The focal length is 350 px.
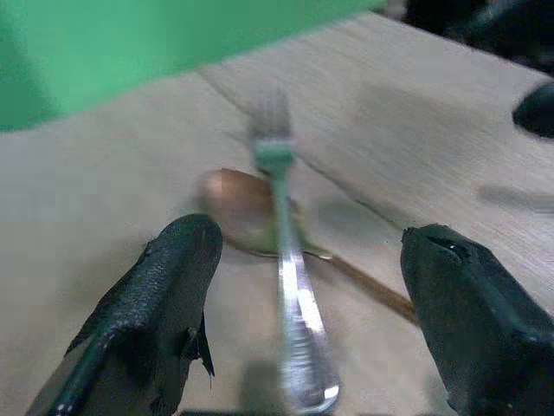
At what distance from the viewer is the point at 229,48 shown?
329 mm

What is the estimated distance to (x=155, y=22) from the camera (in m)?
0.273

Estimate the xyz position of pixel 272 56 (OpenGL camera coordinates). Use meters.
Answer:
(-0.007, 0.145, -0.339)

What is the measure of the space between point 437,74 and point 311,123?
0.134m

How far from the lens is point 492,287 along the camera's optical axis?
6.7 cm

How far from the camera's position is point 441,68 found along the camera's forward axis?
0.315 meters

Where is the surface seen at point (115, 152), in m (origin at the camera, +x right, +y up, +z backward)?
(-0.116, 0.039, -0.248)

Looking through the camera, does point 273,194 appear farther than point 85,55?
No

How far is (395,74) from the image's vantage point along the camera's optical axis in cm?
30.9

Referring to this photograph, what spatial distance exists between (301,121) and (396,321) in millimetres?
161

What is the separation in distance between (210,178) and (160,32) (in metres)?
0.150

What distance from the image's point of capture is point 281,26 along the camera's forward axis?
35.1 cm

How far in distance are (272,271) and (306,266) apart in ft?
0.058

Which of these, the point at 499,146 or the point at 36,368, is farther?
the point at 499,146

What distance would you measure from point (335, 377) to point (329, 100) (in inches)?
8.31

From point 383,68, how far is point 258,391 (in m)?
0.286

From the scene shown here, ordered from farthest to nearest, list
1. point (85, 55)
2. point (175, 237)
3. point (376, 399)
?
1. point (85, 55)
2. point (376, 399)
3. point (175, 237)

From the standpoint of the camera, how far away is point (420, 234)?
0.093 metres

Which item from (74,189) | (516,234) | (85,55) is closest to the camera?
(516,234)

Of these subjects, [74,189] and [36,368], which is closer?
[36,368]

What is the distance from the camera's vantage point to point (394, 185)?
0.719 feet

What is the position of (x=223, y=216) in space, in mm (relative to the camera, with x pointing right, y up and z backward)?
(-30, -4, -186)

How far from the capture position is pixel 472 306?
68mm
